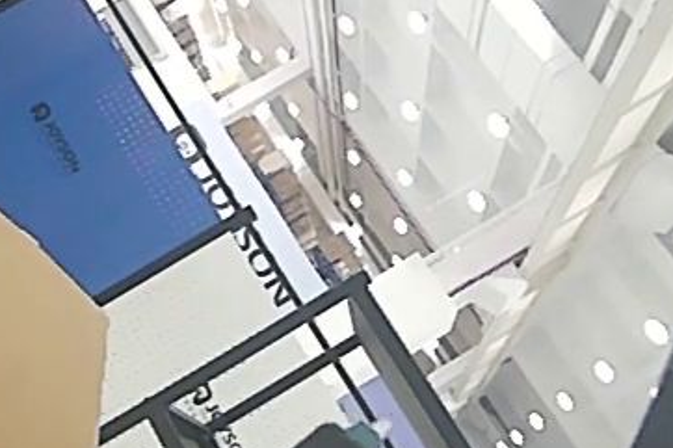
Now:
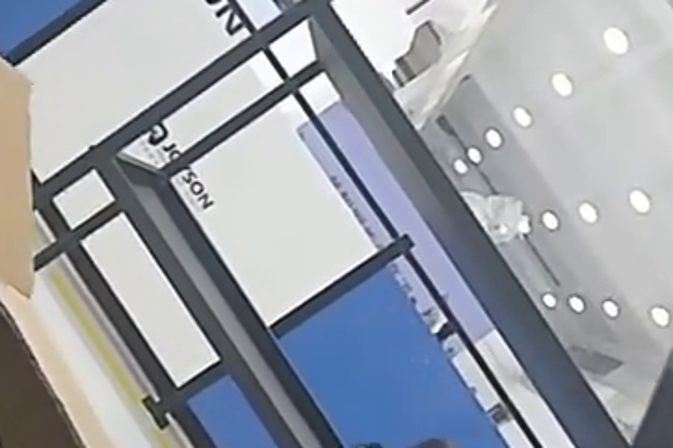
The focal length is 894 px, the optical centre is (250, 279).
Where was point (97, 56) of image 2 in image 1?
[154, 317]
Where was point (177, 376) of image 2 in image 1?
out of view
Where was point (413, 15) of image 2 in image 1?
[455, 298]
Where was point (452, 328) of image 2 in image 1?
out of view
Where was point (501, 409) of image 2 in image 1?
out of view
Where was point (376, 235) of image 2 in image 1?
out of view
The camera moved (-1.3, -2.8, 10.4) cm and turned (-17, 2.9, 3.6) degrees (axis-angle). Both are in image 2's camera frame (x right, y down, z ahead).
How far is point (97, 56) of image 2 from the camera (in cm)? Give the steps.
Same point in image 1: (154, 317)
Lens distortion: small
With the camera's turn undone = (154, 317) rotated by (17, -2.9, -3.6) degrees = (98, 54)
Shift in y = 54 - 56 = -2 px, too small to triangulate
Estimated depth: about 327.2 cm
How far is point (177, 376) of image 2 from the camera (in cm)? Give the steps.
Same point in image 1: out of view, so can't triangulate
Estimated depth: about 335.9 cm
